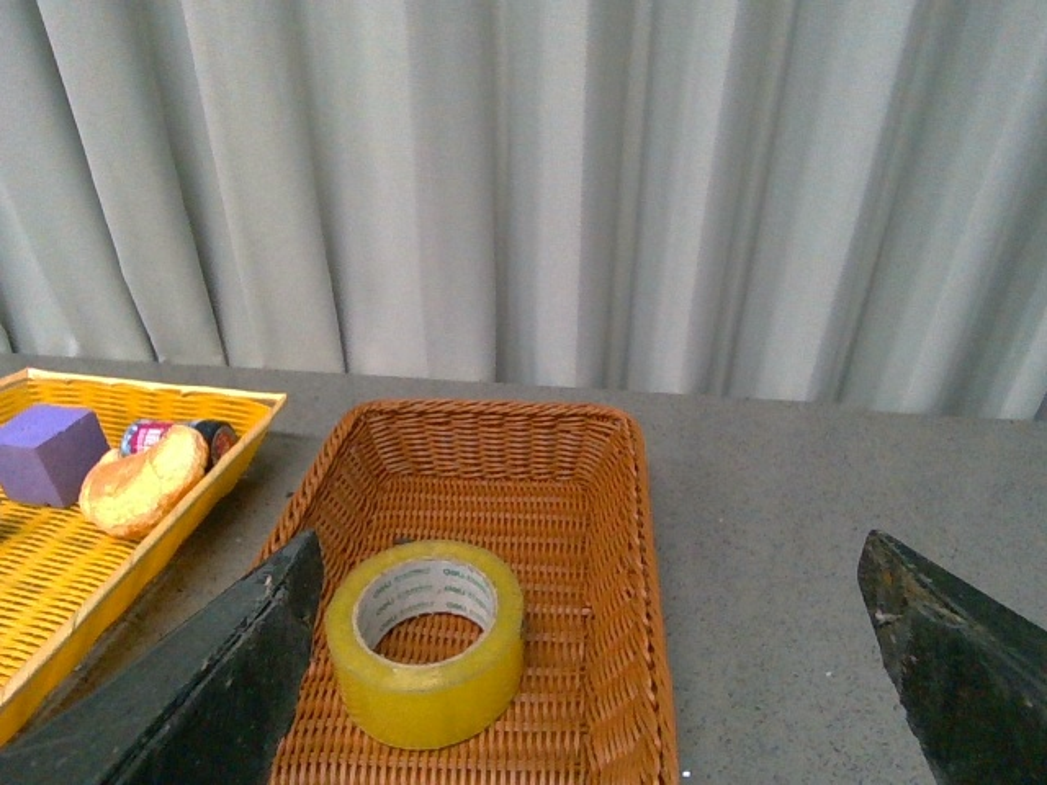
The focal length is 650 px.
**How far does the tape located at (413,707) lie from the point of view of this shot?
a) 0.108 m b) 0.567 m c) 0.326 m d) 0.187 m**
c

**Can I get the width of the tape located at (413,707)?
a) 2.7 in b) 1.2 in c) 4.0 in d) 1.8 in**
c

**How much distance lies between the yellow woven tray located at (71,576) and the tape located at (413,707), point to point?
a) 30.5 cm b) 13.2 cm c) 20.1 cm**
a

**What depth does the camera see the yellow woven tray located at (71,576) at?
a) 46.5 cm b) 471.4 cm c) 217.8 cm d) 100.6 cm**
a

